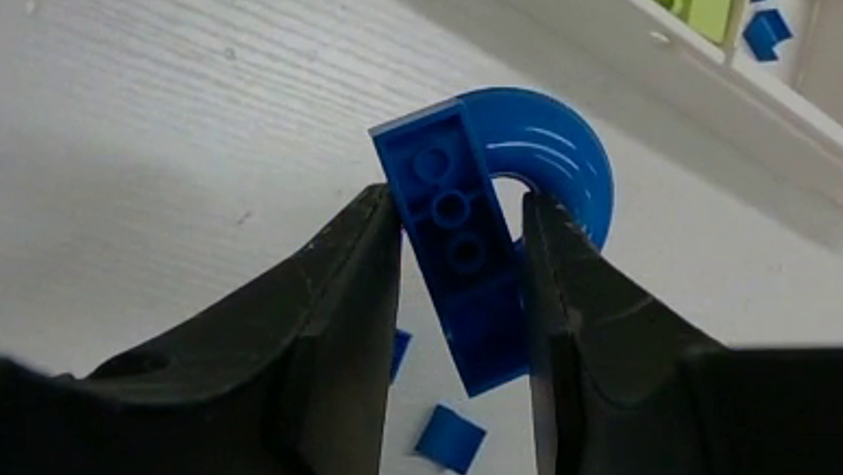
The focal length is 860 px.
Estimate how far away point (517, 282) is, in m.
0.15
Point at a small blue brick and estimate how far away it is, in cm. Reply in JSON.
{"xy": [451, 439], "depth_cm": 26.7}
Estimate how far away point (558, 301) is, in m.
0.09
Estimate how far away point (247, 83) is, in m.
0.24
